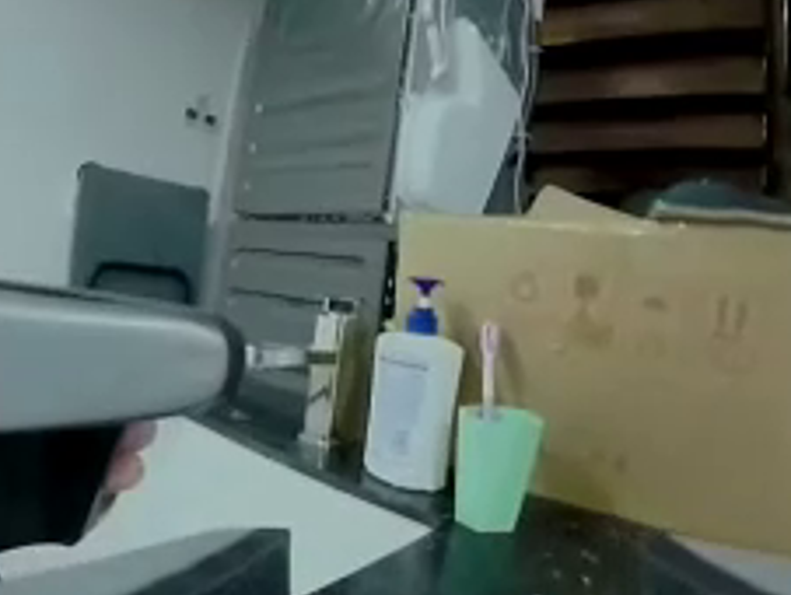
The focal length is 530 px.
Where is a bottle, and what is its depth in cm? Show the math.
Pixel: (418, 365)
Opposite edges: (371, 378), (458, 390)
Span in the image = √((458 − 371)² + (390 − 378)²) = 88 px
Actual span ≈ 8.8 cm
Distance = focal length × actual span ÷ span in the image = 530 × 8.8 ÷ 88 = 53.0 cm
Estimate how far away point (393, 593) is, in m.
0.300
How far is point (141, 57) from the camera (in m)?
2.247
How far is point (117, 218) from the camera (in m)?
2.074
